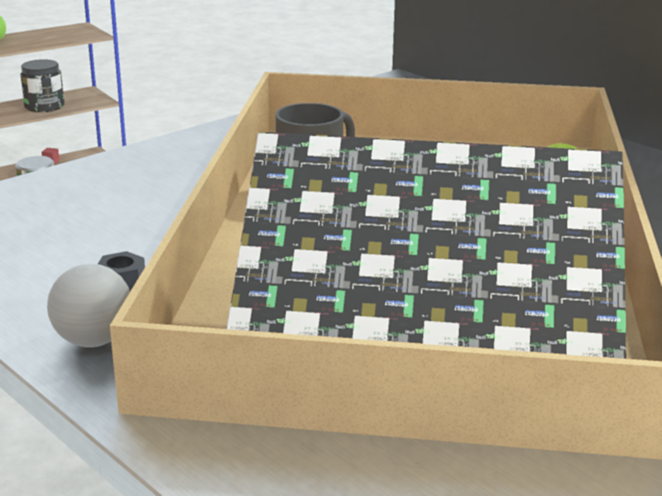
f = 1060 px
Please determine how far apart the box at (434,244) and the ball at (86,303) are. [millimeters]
271 millimeters
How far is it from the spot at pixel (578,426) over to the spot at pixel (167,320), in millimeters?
342 millimeters
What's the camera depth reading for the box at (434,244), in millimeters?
799 millimeters
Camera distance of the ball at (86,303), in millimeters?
816 millimeters
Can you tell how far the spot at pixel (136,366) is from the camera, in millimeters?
754 millimeters
